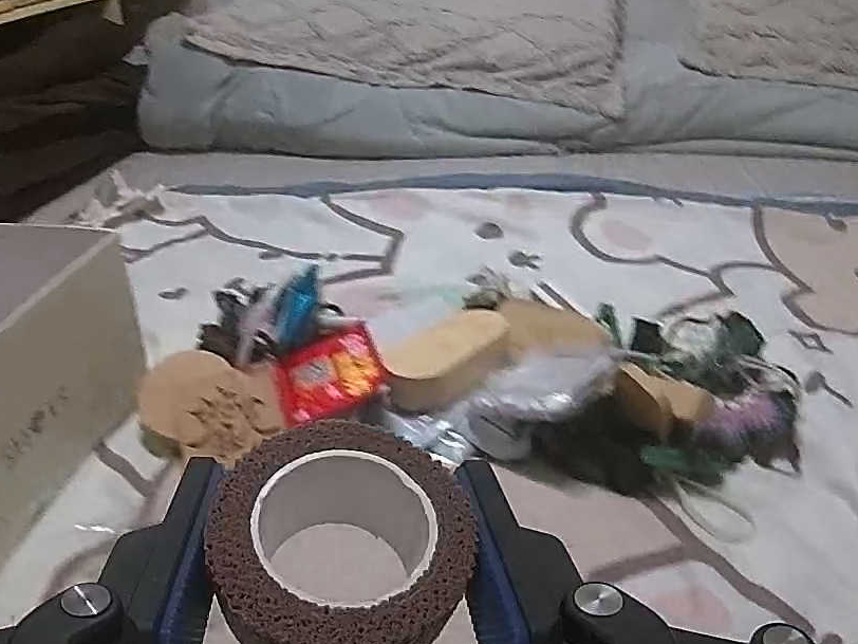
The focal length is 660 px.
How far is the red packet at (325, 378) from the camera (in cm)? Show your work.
Real span: about 6.3 cm
Opposite edges: (280, 397), (378, 357)
Span in the image = sqrt((378 - 280)^2 + (397 - 357)^2) = 106 px
Distance from the camera = focal length * real span / span in the image = 660 * 6.3 / 106 = 39.2 cm
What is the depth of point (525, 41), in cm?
86.6
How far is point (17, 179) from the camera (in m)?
0.782
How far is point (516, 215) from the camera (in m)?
0.593
